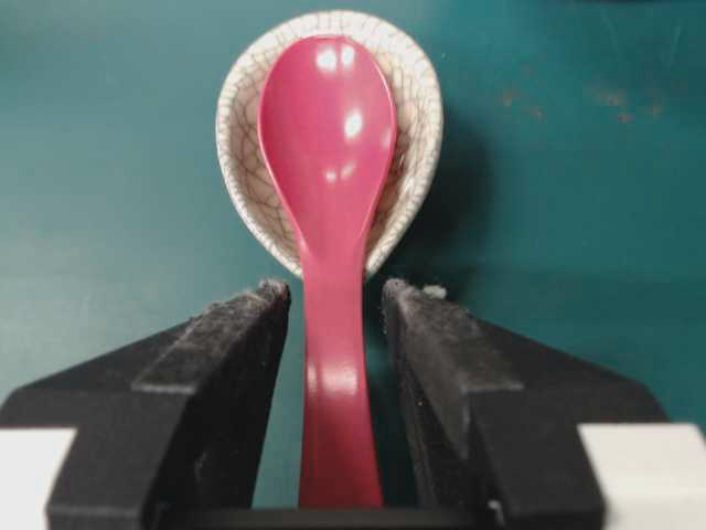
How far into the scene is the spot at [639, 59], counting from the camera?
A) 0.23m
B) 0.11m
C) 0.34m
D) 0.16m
A)

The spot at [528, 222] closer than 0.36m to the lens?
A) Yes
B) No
A)

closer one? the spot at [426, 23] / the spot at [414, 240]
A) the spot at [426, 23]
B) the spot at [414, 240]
B)

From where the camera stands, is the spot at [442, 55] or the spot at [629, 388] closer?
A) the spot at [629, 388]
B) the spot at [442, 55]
A)

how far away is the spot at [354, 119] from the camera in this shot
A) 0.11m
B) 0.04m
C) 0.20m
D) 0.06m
C)

